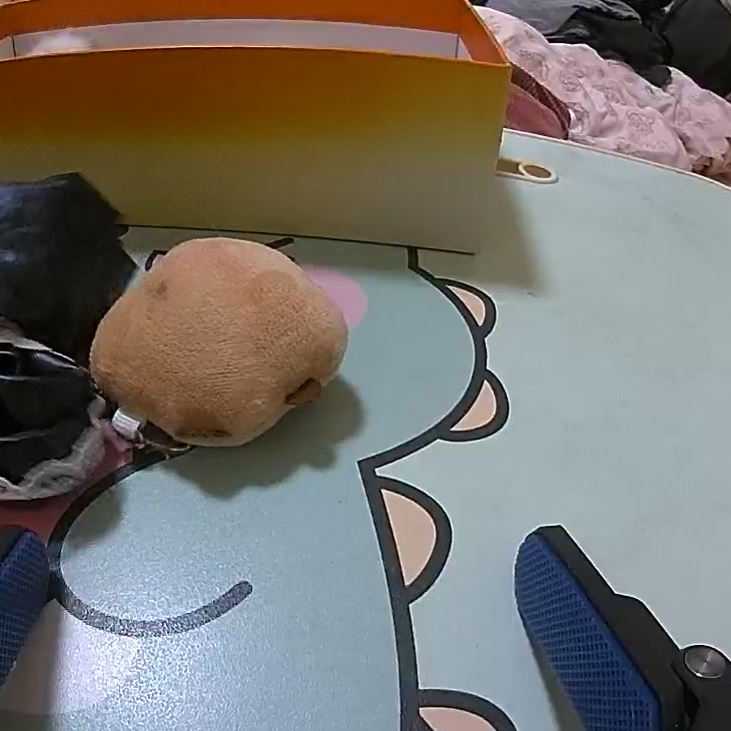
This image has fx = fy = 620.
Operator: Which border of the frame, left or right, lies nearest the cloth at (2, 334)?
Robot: left
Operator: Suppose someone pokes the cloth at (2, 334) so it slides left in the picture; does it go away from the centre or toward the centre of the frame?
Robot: away from the centre
